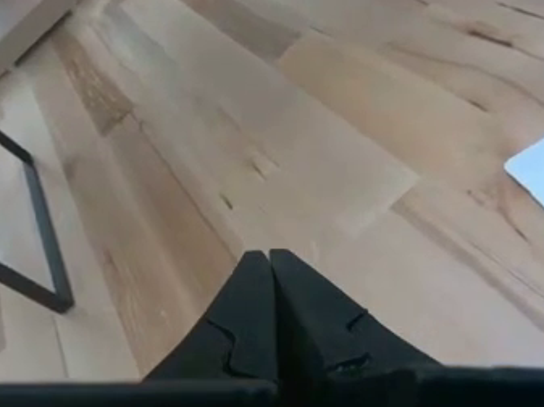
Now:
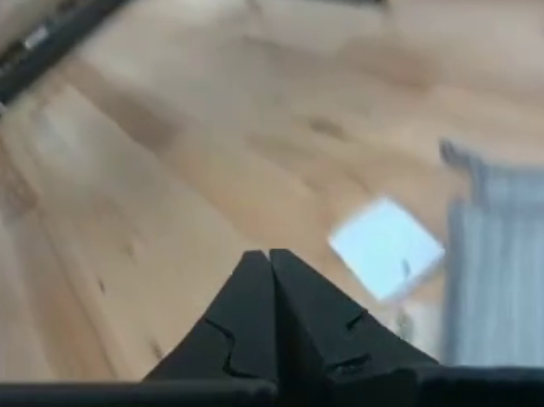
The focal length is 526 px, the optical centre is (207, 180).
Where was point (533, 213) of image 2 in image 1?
out of view
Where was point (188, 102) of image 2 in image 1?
[299, 0]
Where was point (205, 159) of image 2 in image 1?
[332, 67]
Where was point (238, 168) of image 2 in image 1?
[375, 79]
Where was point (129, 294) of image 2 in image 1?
[263, 214]
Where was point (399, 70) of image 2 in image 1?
out of view
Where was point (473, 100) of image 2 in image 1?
out of view
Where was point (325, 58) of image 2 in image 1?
out of view
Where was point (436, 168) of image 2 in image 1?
out of view
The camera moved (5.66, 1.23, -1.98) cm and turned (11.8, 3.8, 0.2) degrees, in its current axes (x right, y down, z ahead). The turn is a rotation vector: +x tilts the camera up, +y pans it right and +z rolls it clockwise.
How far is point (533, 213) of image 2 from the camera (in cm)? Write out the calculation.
Same point in image 1: out of view, so can't triangulate
Depth ~ 20.0 cm
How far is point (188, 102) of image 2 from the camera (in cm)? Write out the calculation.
Same point in image 1: (299, 0)
Lens distortion: small
Without the rotation = (299, 0) rotated by (-11.8, -3.8, -0.2) degrees = (259, 115)
Parallax in x = 259 - 188 = 71 px
Pixels from centre = 259 - 207 = 52 px
Depth = (focal length * move right - pixels from centre * move ahead) / parallax = (526 * 5.66 - 52 * (-1.98)) / 71 = (2977.16 - (-102.96)) / 71 = 3080.12 / 71 = 43.4 cm
